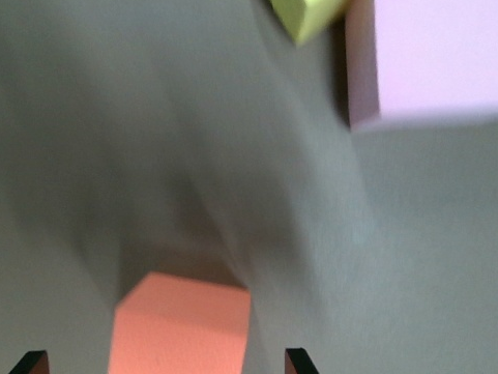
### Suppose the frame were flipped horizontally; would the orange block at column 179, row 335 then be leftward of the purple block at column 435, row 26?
no

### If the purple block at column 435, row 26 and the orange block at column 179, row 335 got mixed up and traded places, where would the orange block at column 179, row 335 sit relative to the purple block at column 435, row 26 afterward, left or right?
right

